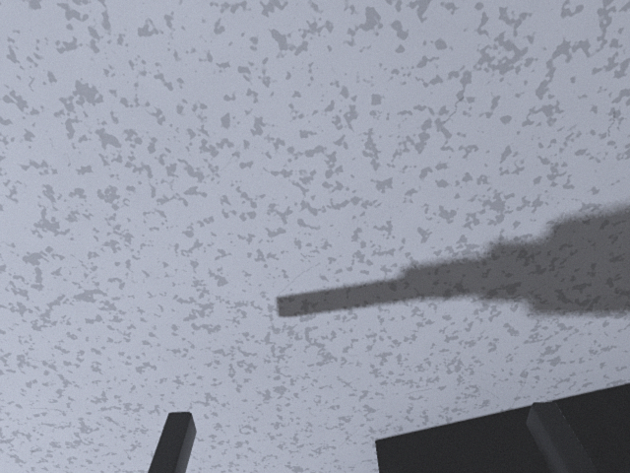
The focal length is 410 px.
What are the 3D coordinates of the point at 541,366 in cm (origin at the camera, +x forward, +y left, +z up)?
(18.0, -9.8, -5.6)

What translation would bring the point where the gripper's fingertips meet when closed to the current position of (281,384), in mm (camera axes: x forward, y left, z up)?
(62, 29, -13)

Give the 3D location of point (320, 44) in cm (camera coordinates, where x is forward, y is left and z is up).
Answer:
(11.5, -0.2, 5.3)

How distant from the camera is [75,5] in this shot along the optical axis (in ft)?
0.362

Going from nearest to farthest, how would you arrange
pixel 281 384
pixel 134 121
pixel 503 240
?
pixel 134 121, pixel 503 240, pixel 281 384

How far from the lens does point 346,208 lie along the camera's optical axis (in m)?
0.141

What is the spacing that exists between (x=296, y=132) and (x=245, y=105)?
0.056 feet

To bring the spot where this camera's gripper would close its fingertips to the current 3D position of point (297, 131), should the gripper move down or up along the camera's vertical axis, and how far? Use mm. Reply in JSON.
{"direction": "up", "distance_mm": 86}

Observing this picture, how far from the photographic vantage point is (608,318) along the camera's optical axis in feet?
0.545

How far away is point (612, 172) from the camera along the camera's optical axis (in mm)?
134

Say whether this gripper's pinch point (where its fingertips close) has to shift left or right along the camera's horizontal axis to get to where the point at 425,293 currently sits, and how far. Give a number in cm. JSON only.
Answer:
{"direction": "right", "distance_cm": 2.9}

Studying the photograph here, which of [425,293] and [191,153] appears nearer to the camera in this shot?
[191,153]

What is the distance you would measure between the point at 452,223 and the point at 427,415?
0.343 ft

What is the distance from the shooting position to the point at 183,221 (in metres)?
0.144

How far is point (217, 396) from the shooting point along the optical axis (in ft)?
0.627

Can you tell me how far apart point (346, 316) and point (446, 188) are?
0.064 metres

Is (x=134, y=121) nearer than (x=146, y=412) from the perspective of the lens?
Yes

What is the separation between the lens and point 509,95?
0.399ft

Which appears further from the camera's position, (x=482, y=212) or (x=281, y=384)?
(x=281, y=384)

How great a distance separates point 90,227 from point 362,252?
9.7 cm

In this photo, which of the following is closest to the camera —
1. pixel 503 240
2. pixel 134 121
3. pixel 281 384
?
pixel 134 121

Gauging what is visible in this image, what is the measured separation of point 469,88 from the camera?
121mm

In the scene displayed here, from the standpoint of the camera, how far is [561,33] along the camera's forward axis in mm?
113

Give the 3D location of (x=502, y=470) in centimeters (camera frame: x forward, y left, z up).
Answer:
(17.5, -7.9, -9.9)

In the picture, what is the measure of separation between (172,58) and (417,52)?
0.226ft

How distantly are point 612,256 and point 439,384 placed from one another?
8.7cm

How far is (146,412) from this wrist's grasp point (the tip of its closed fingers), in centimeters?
12.2
